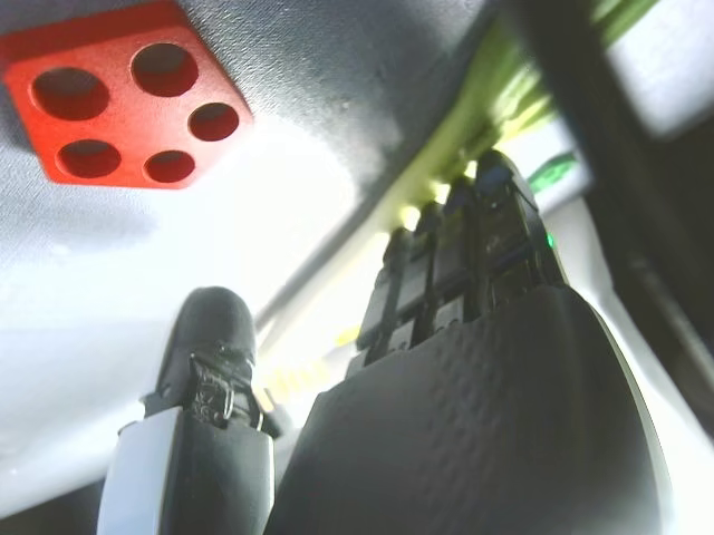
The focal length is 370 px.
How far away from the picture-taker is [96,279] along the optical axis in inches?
6.29

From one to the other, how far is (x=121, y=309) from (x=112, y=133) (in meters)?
0.125

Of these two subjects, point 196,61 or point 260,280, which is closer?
point 196,61

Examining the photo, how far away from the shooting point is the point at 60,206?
118mm

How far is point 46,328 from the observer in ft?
0.568

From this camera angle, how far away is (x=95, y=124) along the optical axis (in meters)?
0.092

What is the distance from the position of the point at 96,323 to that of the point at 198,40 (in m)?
0.167

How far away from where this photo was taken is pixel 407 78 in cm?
14.3

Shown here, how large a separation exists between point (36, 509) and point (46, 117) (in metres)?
0.798

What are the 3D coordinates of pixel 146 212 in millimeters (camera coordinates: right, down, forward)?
(-89, -28, 139)

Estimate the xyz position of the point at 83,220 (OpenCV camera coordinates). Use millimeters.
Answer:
(-105, -23, 127)

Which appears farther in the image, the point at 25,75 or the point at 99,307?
the point at 99,307

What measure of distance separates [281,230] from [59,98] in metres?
0.110

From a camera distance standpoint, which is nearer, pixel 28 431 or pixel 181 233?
pixel 181 233

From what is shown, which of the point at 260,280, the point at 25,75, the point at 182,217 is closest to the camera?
the point at 25,75

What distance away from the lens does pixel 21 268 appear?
133 mm

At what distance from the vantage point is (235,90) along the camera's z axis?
106 millimetres

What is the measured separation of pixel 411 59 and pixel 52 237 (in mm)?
143

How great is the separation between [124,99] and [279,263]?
0.137m

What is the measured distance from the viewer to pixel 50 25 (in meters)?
0.076

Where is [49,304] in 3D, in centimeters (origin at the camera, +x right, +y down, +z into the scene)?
(-14.7, 0.9, 15.9)

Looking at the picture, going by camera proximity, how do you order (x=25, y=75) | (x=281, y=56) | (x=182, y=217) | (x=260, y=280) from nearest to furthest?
1. (x=25, y=75)
2. (x=281, y=56)
3. (x=182, y=217)
4. (x=260, y=280)

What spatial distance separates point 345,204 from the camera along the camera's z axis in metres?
0.200
